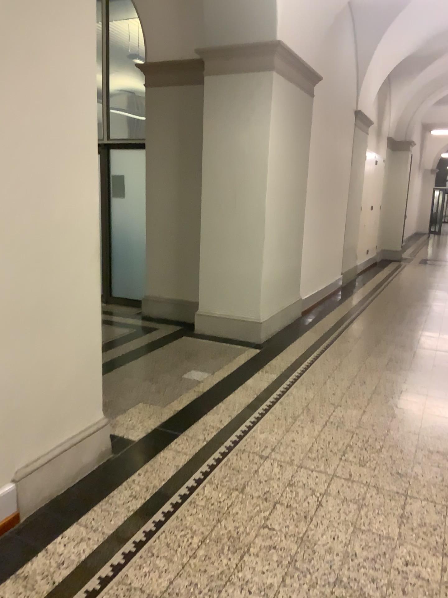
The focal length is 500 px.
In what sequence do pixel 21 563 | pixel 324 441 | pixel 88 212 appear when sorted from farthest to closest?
pixel 324 441, pixel 88 212, pixel 21 563

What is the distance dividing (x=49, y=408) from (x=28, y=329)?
0.47 meters

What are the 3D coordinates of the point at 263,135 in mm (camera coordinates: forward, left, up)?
(4961, -404, 1560)

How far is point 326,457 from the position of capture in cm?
303

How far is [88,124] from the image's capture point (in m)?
2.58

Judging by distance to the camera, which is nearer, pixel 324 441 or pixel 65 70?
pixel 65 70

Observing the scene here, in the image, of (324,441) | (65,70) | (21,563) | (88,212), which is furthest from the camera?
(324,441)

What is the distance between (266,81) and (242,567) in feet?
14.3

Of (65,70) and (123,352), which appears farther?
(123,352)

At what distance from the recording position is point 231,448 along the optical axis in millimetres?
3094

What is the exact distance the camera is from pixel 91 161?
2631mm

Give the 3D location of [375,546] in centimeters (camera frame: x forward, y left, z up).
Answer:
(229, -70, -117)

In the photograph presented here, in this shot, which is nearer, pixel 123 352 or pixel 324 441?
pixel 324 441

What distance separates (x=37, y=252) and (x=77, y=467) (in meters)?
1.22

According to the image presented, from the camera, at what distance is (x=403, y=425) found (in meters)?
3.51

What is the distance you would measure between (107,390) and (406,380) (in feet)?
8.28

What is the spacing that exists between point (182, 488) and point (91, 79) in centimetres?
219

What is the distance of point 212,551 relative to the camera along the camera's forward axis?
7.26 feet

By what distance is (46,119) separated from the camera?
7.60ft

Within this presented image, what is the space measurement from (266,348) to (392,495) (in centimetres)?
236

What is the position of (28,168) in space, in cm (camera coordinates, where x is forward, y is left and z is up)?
(224, 88, 56)

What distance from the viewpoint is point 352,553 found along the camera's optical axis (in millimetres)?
2236

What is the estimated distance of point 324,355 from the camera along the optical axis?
4.84 meters
